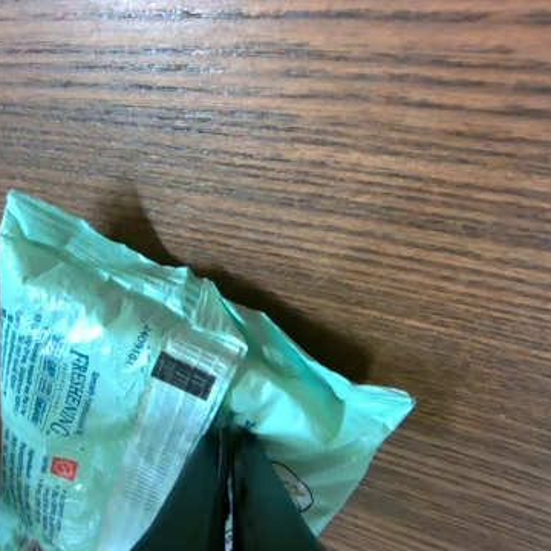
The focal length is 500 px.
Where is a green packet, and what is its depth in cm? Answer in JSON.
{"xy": [141, 361], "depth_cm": 8.7}
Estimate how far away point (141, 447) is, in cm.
9.4
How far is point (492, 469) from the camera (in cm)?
9.1
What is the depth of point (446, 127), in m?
0.073
